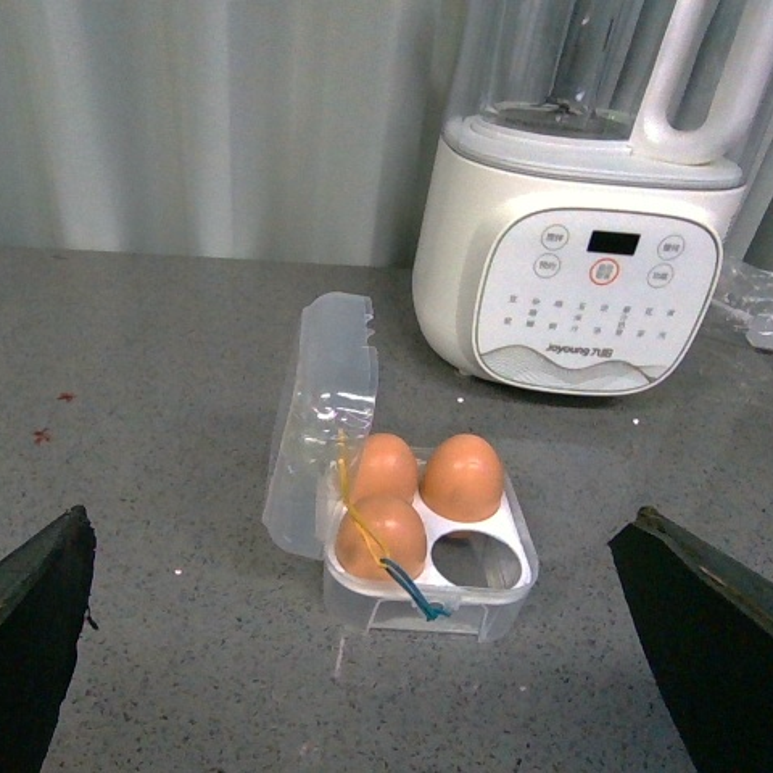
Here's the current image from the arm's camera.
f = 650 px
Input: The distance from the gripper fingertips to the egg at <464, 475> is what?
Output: That's about 22.8 cm.
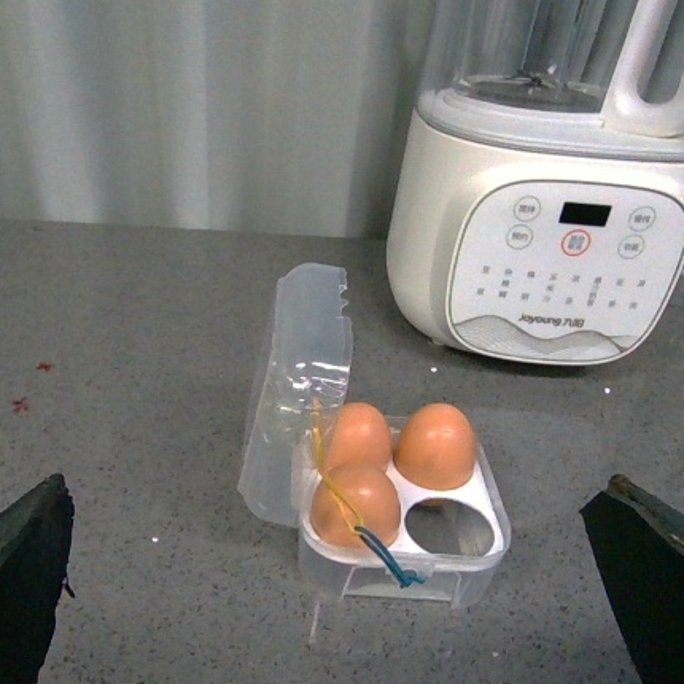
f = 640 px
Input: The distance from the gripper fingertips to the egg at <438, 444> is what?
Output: That's about 22.8 cm.
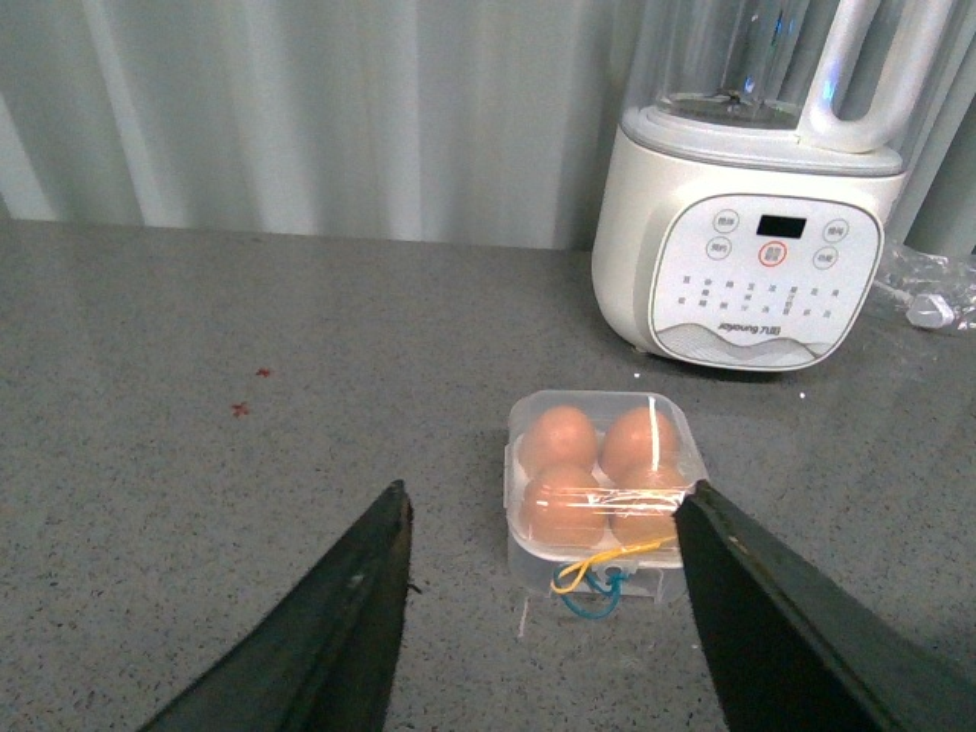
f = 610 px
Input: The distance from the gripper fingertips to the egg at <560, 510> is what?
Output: That's about 18.1 cm.
